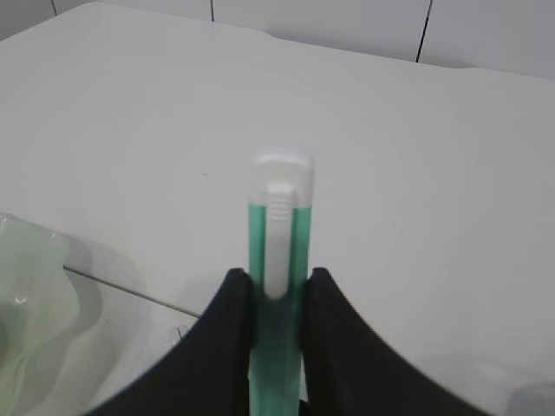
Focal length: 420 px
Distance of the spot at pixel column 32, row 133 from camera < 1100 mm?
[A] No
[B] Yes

B

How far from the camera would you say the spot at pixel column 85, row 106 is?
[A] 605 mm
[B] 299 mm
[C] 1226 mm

A

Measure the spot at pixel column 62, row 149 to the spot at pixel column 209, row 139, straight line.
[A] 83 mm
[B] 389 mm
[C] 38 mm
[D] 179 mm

D

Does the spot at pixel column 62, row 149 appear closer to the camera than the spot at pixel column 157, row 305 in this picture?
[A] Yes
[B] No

B

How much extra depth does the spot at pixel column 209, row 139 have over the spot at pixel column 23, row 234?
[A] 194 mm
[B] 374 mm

A

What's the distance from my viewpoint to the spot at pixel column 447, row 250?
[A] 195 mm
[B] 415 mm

B

